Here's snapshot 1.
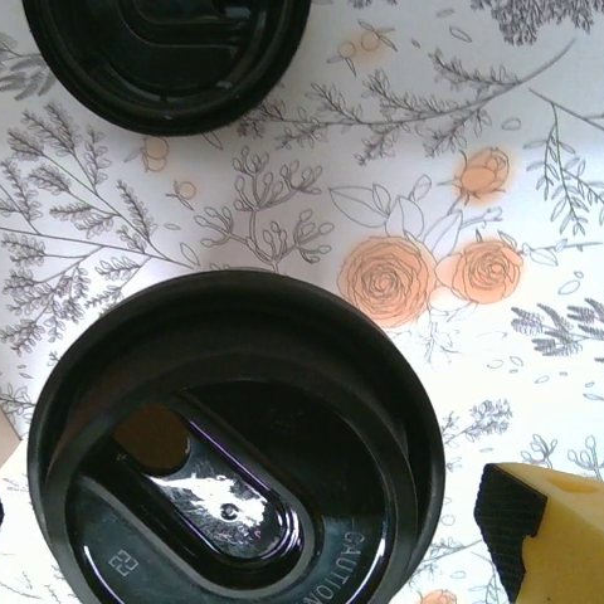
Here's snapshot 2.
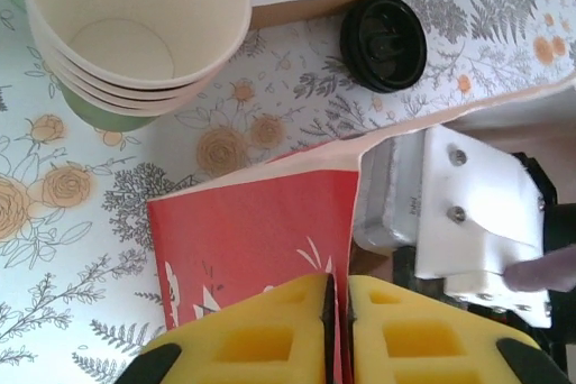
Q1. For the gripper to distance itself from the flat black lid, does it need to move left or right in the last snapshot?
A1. left

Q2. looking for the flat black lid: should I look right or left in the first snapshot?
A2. left

